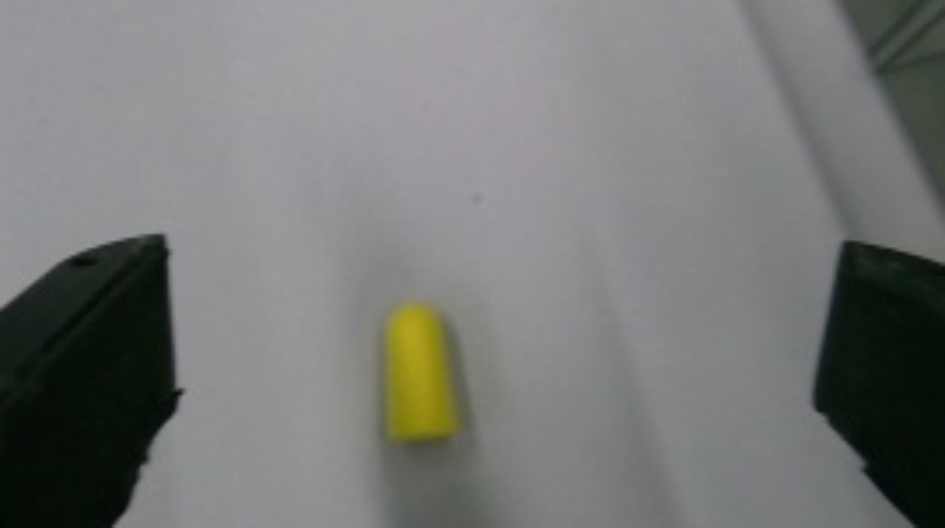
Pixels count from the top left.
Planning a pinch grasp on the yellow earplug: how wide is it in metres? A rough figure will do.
0.01 m
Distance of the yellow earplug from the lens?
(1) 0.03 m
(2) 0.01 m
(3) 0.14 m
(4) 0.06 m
(3) 0.14 m
